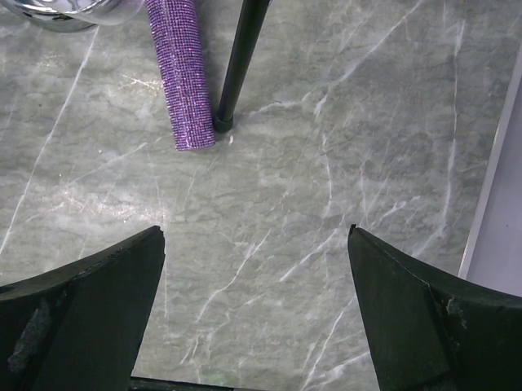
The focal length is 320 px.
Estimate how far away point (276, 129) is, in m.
0.313
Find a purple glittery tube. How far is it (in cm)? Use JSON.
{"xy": [173, 16], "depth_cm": 25.9}
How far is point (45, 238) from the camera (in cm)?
32.9
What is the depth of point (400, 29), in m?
0.298
